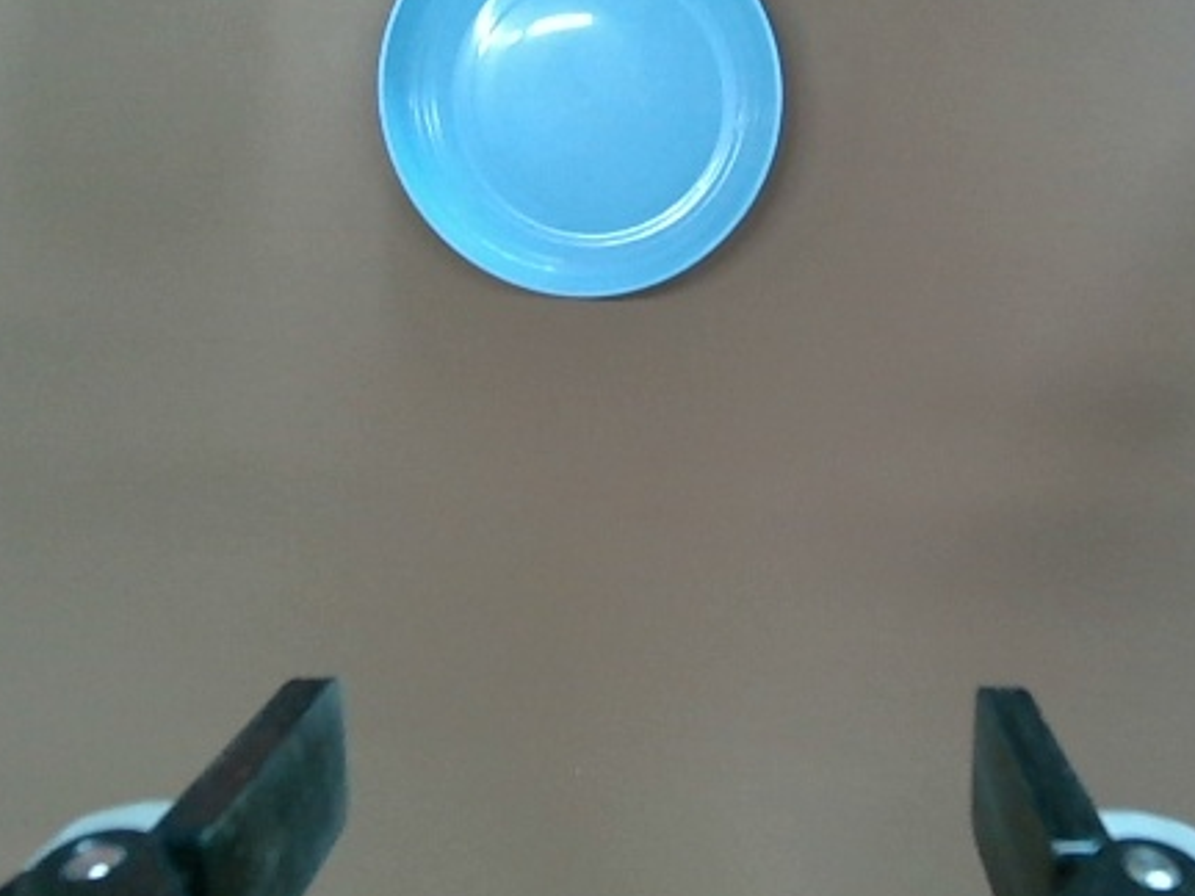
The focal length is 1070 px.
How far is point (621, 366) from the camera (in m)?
0.571
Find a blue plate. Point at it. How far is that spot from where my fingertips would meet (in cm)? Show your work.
Where the fingertips would meet: pixel (669, 712), depth ≈ 16.4 cm
Blue plate: pixel (582, 92), depth ≈ 54.2 cm
Ahead = object depth - fingertip depth = 54.2 - 16.4 = 37.8 cm
Right of the fingertips ≈ -6.9 cm
Down from the fingertips ≈ -17.6 cm
Distance = √(ahead² + right² + down²) = √(37.8² + (-6.9)² + (-17.6)²) = 42.3 cm
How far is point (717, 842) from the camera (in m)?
0.618
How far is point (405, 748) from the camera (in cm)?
61.2
